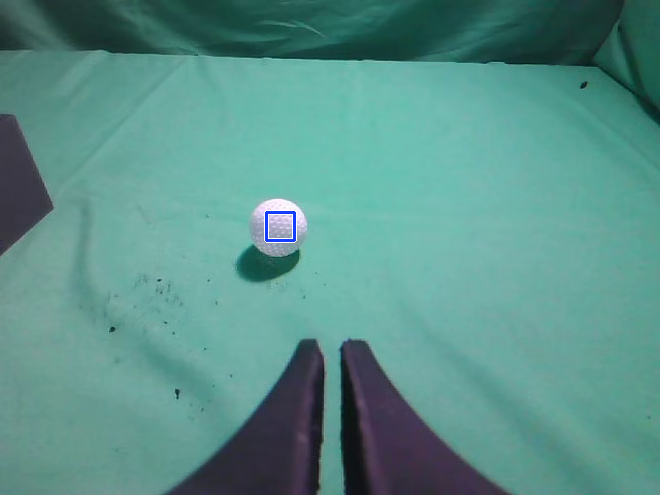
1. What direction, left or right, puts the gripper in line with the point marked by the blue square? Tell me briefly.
Left for the point marked by the blue square.
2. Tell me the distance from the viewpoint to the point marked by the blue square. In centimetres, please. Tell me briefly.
The depth is 32.8 cm.
